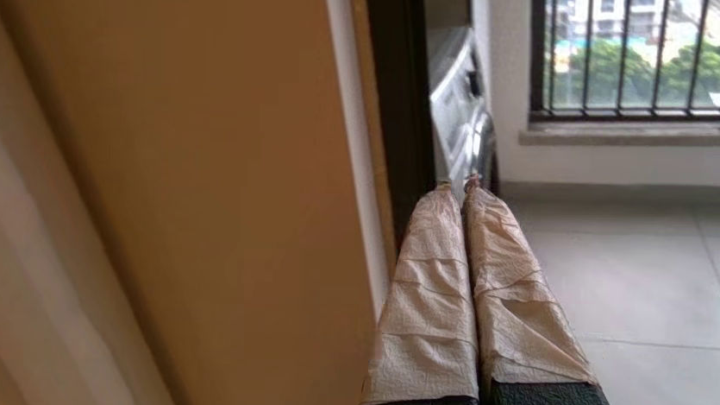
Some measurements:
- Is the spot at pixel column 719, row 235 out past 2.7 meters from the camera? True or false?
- false
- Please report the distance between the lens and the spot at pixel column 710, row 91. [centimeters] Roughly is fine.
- 202 centimeters
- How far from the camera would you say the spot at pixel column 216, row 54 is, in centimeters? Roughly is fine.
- 50 centimeters
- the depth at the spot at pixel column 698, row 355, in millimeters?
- 1465 millimeters
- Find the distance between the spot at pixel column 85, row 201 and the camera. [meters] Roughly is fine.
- 0.62 meters
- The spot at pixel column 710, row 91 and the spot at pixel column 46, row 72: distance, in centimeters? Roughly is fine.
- 221 centimeters
